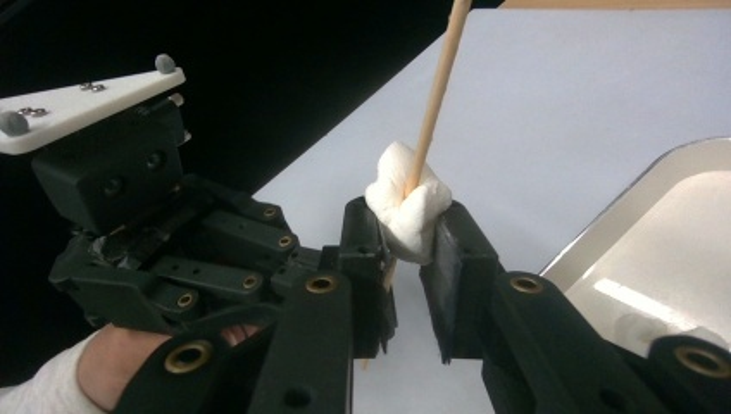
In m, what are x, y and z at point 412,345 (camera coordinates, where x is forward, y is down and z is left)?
(0.221, 0.082, -0.028)

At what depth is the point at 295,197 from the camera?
0.398 m

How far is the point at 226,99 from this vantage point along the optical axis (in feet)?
2.876

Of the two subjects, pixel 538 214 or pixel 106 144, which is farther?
pixel 538 214

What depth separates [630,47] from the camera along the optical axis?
290 mm

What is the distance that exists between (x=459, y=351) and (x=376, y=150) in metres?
0.309

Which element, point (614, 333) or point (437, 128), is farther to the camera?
point (437, 128)

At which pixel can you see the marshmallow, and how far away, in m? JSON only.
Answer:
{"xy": [406, 211], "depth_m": 0.092}

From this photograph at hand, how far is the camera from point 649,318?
17.0cm

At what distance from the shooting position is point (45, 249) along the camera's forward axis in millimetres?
857

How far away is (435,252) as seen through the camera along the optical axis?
9.2 centimetres

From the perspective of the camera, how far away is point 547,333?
0.191 ft

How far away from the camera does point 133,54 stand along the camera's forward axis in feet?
2.601

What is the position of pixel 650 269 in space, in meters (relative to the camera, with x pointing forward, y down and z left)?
(0.182, 0.031, -0.140)

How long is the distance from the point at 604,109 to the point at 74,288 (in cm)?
32.8

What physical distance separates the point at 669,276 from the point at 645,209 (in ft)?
0.131

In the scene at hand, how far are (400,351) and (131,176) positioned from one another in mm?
169

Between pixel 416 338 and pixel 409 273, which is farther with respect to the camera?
pixel 409 273
